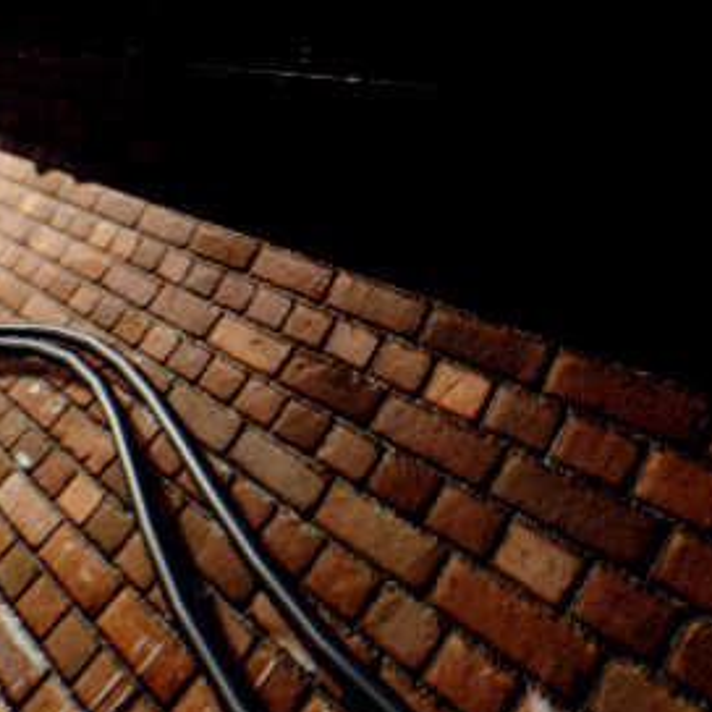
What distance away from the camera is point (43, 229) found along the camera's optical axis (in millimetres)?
2993

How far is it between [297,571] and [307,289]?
643 mm

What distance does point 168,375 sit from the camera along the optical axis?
2088 millimetres

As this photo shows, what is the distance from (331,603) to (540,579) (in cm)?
38

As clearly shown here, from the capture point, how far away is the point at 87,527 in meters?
1.94

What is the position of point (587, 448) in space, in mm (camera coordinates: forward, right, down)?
(1250, 361, 143)

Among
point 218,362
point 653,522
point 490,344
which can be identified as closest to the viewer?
point 653,522

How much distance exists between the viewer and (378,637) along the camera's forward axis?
133 centimetres

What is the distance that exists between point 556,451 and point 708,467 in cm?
25

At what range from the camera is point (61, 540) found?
196 centimetres

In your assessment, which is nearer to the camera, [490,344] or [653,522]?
[653,522]

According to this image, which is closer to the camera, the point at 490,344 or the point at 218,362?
the point at 490,344

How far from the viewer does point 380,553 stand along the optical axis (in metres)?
1.42

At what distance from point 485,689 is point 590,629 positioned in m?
0.17

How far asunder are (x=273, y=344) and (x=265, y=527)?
44 cm

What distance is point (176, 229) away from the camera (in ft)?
7.86

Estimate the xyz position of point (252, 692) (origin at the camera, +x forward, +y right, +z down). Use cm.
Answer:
(142, -15, 53)

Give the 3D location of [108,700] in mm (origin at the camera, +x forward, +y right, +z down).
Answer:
(1595, -401, 589)

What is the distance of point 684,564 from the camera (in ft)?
3.52

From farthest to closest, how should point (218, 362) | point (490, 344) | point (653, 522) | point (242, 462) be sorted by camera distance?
1. point (218, 362)
2. point (242, 462)
3. point (490, 344)
4. point (653, 522)

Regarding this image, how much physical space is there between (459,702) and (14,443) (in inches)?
59.4

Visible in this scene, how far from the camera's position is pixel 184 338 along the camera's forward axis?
2126 millimetres

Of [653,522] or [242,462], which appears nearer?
[653,522]
